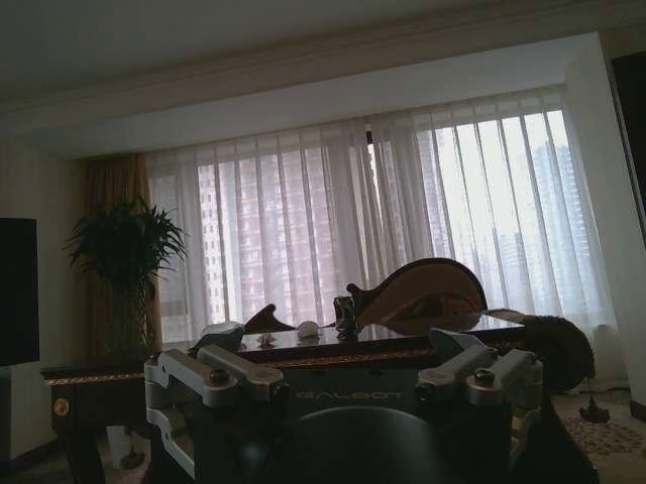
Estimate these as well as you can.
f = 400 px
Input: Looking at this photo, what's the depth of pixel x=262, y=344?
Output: about 0.99 m
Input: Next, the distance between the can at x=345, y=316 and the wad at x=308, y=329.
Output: about 0.11 m
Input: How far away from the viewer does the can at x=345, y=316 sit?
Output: about 1.05 m
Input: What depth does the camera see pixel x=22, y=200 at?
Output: about 2.75 m
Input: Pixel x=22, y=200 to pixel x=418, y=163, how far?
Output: about 2.92 m
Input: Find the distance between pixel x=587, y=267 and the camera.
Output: about 2.87 m
